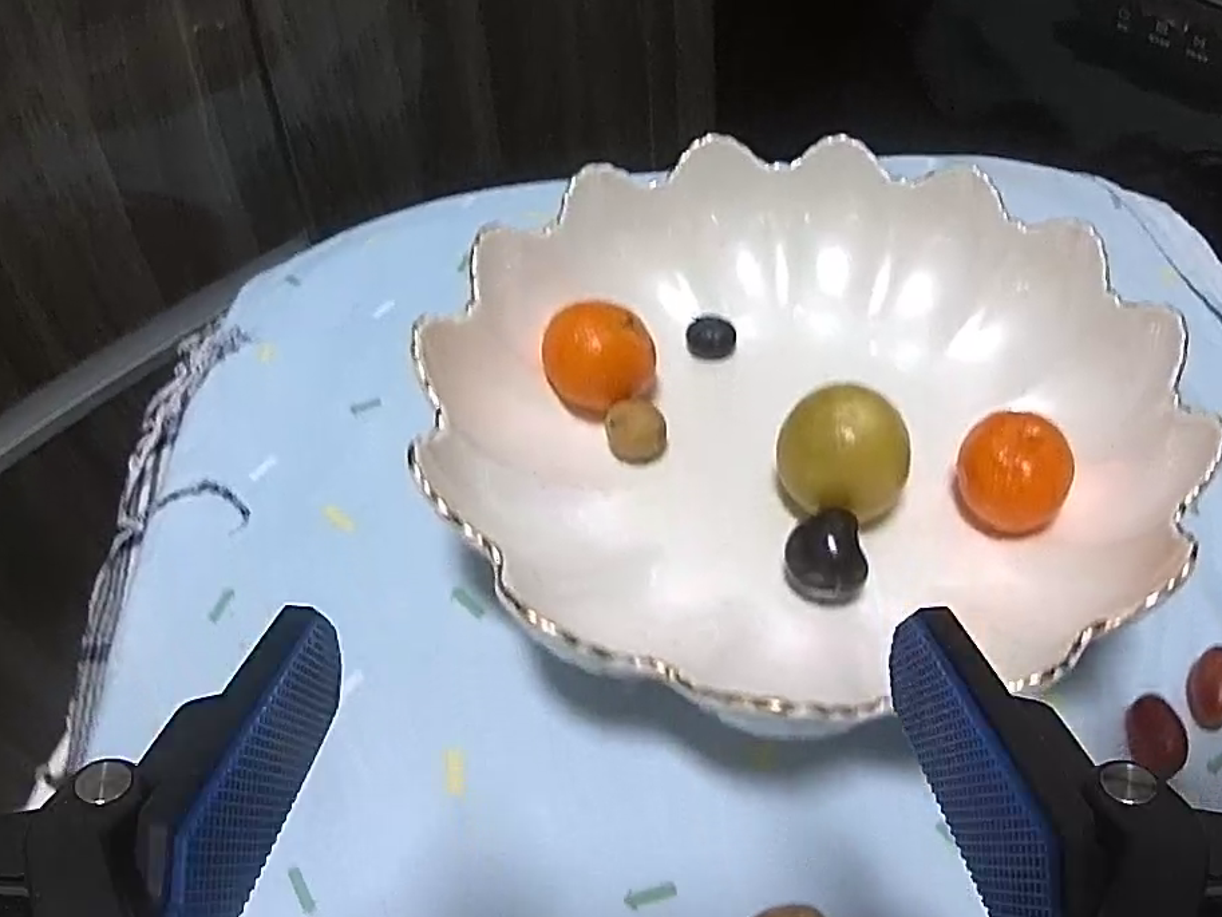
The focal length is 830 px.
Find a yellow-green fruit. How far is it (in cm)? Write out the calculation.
Pixel: (842, 449)
Edge pixels: (777, 439), (909, 463)
Size in pixels = √((909 − 777)² + (463 − 439)²) = 134 px
Real size ≈ 4.6 cm
Depth = focal length × real size / size in pixels = 830 × 4.6 / 134 = 28.5 cm
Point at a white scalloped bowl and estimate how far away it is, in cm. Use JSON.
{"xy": [917, 292], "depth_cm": 35.3}
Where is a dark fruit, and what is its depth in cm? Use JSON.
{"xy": [827, 564], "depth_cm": 25.3}
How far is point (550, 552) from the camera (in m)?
0.266
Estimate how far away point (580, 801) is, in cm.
22.5
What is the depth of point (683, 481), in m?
0.307
